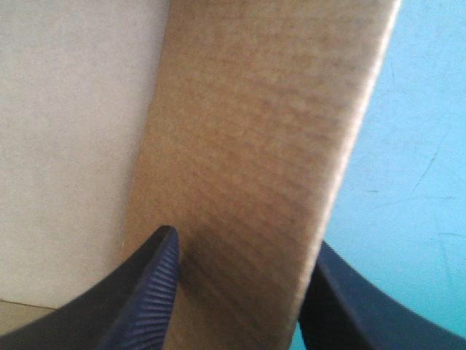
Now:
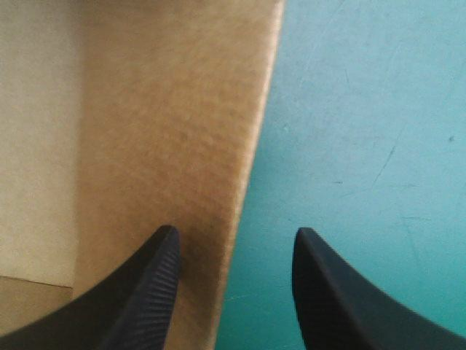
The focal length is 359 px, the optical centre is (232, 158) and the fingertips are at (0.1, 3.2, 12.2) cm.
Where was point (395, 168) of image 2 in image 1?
[434, 178]
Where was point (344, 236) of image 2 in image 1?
[376, 252]
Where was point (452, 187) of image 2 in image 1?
out of view
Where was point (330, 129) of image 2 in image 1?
[370, 130]
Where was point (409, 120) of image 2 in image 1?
[454, 124]
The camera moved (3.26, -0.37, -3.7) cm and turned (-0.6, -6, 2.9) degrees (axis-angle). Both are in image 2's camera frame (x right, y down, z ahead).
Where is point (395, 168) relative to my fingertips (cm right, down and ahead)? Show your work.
Match in image 1: (434, 178)
Lens distortion: small
Without the rotation = (434, 178) rotated by (0.6, 6, -2.9) degrees = (487, 164)
Disparity in x = 487 - 395 = 92 px
Pixels from centre = 487 - 232 = 255 px
Depth = (focal length * move right - pixels from centre * move ahead) / disparity = (359 * 3.26 - 255 * (-3.7)) / 92 = (1170.34 - (-943.5)) / 92 = 2113.84 / 92 = 23.0 cm
Right of the camera = (x - centre x) * depth / focal length = (395 - 232) * 23.0 / 359 = 10.4 cm
Down from the camera = (y - centre y) * depth / focal length = (168 - 158) * 23.0 / 359 = 0.6 cm
Offset = (right, down, depth) - fingertips = (10.4, 0.6, 23.0) - (0.1, 3.2, 12.2) = (10.3, -2.6, 10.8) cm
Between the fingers? no
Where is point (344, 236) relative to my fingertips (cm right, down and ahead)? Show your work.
Match in image 1: (376, 252)
Lens distortion: small
Without the rotation = (376, 252) rotated by (0.6, 6, -2.9) degrees = (426, 244)
Disparity in x = 426 - 344 = 82 px
Pixels from centre = 426 - 232 = 194 px
Depth = (focal length * move right - pixels from centre * move ahead) / disparity = (359 * 3.26 - 194 * (-3.7)) / 82 = (1170.34 - (-717.8)) / 82 = 1888.14 / 82 = 23.0 cm
Right of the camera = (x - centre x) * depth / focal length = (344 - 232) * 23.0 / 359 = 7.2 cm
Down from the camera = (y - centre y) * depth / focal length = (236 - 158) * 23.0 / 359 = 5.0 cm
Offset = (right, down, depth) - fingertips = (7.2, 5.0, 23.0) - (0.1, 3.2, 12.2) = (7.1, 1.8, 10.8) cm
Between the fingers? no
